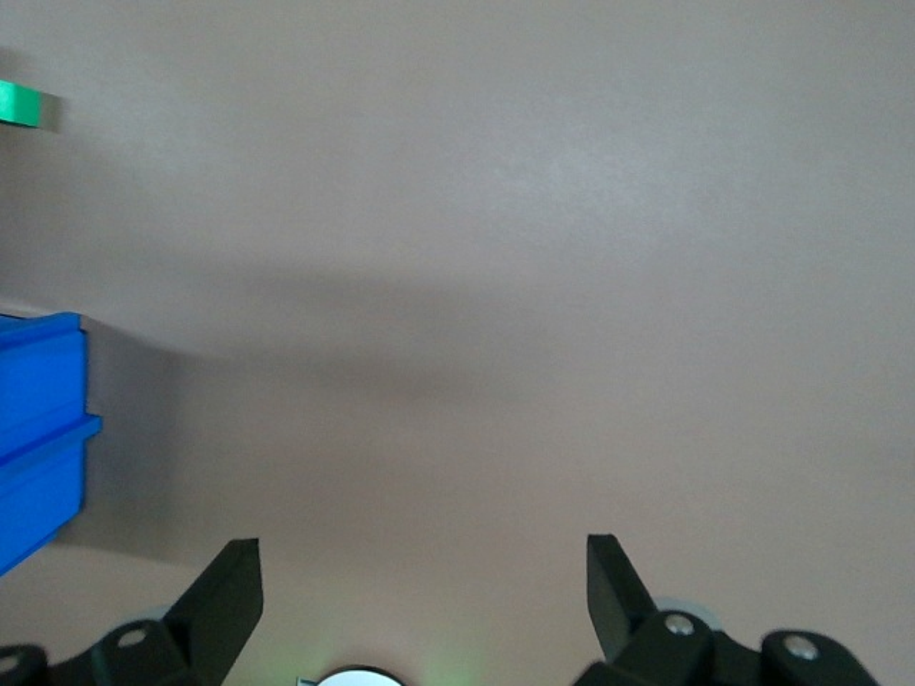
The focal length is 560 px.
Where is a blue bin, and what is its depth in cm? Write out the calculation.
Position in the image: (46, 425)
Endpoints: (50, 316), (50, 538)
Size in the image = 538 - 316 = 222 px
True size ~ 24.1 cm
Depth = focal length * true size / size in the image = 560 * 24.1 / 222 = 60.8 cm
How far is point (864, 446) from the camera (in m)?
0.575
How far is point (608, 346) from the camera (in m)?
0.570
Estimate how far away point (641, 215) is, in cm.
54.0
